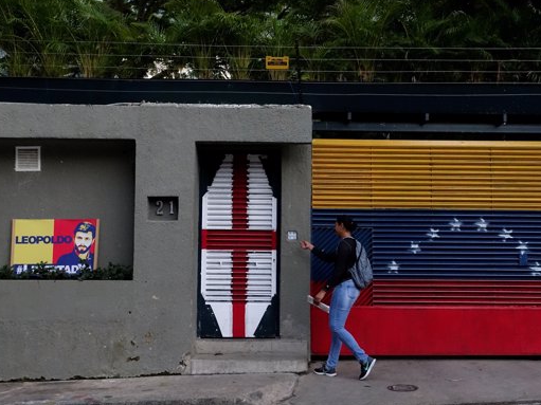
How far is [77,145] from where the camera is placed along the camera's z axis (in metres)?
7.46

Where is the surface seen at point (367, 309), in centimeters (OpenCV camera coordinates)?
(125, 138, 730)

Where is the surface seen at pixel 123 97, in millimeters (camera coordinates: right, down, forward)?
(-1970, -1407, 7760)

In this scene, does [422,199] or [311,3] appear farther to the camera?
[311,3]

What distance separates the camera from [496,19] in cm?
833

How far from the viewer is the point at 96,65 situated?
8242 mm

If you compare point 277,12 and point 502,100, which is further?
point 277,12

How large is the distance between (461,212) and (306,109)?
2456 millimetres

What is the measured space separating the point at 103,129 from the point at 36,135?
813 millimetres

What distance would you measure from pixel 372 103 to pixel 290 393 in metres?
3.87

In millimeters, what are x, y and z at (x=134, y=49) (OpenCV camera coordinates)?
(-1980, -2250, 8455)

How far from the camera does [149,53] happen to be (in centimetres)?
850

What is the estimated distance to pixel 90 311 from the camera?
686 cm

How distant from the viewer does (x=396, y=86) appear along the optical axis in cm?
760

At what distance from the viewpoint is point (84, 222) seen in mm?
7478

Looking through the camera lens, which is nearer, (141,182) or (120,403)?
(120,403)

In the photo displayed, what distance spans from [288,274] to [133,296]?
1.90 metres

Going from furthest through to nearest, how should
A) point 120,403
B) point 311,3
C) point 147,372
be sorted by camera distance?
1. point 311,3
2. point 147,372
3. point 120,403

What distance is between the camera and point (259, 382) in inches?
250

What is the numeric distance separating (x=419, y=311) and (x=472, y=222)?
137 centimetres

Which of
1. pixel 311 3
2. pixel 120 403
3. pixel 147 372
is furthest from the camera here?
pixel 311 3

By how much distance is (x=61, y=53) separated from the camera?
8.16 meters

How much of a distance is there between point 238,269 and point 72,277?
79.4 inches
